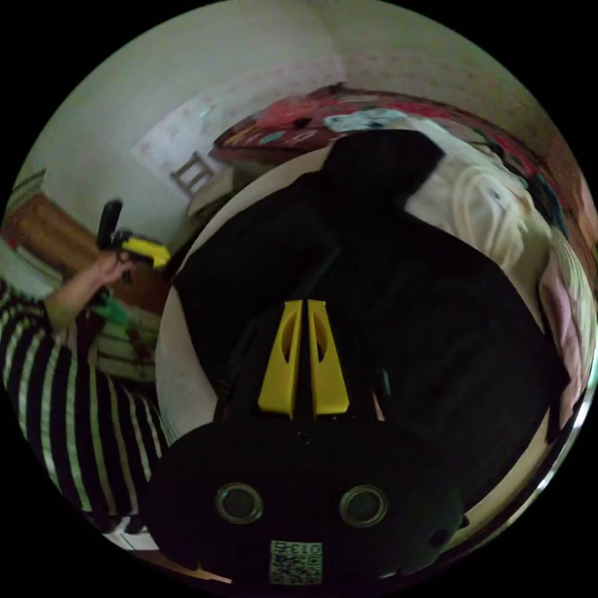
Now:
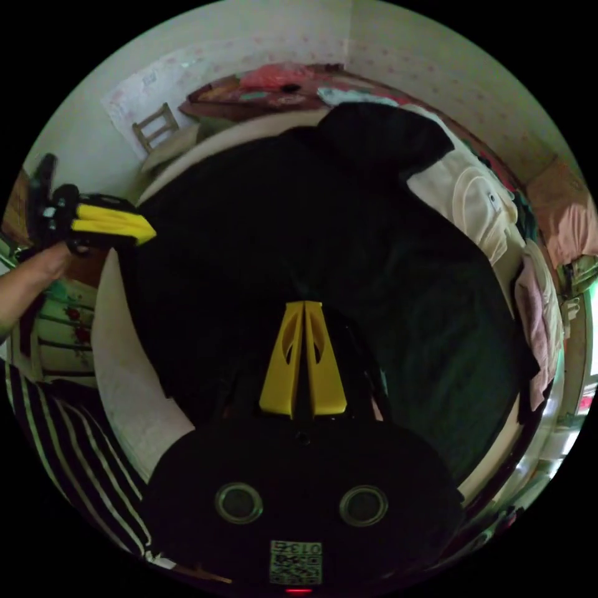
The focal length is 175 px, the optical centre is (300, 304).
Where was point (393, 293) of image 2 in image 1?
[395, 318]
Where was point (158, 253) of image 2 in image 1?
[209, 295]
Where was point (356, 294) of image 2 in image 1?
[360, 322]
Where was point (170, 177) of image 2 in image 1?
[212, 230]
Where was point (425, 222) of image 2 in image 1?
[426, 243]
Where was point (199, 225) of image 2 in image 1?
[238, 274]
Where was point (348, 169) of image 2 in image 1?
[351, 207]
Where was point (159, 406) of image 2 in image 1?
[206, 410]
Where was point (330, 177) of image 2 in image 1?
[336, 219]
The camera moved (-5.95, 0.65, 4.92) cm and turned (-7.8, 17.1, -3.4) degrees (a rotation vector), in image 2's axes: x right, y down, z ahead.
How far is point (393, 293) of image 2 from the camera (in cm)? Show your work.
Same point in image 1: (395, 318)
Lens distortion: too large to triangulate
Depth by eye ≈ 20.8 cm
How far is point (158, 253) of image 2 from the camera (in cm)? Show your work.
Same point in image 1: (209, 295)
Lens distortion: too large to triangulate
Depth by eye ≈ 22.2 cm
